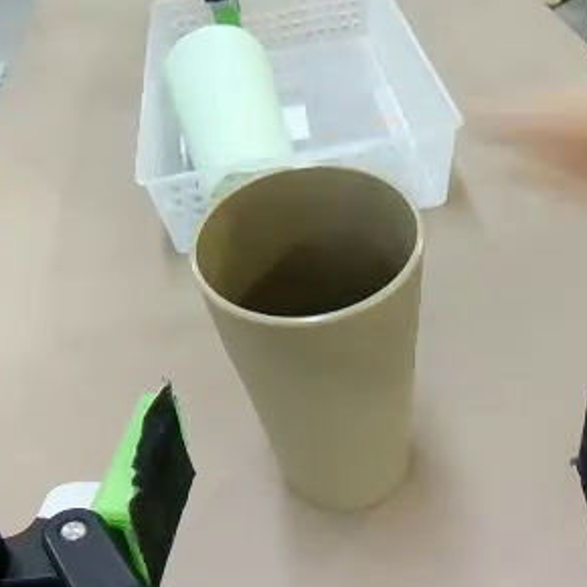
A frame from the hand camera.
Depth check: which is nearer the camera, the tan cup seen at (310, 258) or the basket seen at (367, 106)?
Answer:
The tan cup.
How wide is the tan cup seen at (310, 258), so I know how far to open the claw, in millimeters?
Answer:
Around 73 mm.
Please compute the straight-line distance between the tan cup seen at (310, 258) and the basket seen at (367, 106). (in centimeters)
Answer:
Around 32.2 cm.
